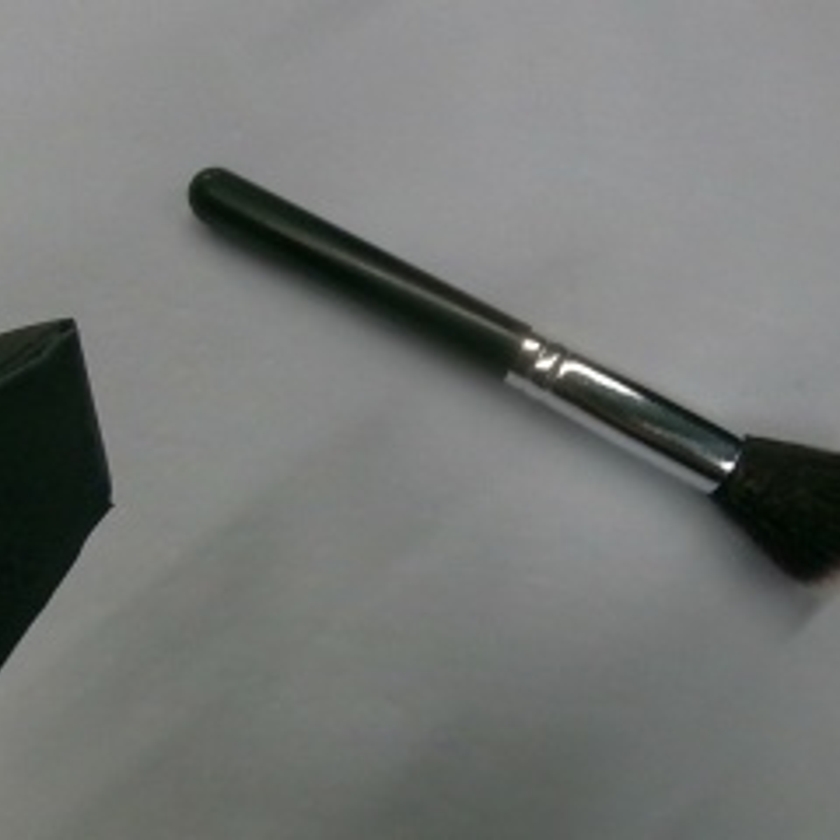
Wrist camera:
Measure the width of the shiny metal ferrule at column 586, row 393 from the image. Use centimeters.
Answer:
1.2
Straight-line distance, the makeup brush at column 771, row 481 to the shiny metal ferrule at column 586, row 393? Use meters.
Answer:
0.039
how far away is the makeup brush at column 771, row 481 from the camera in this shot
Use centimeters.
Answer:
14.4
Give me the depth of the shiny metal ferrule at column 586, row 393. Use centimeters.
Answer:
14.7
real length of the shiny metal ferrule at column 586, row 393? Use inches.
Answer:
1.8
